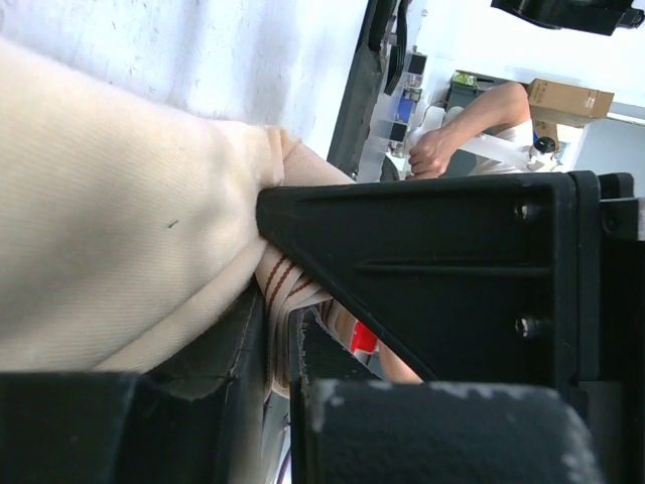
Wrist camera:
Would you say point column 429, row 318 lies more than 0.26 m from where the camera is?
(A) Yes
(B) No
(B) No
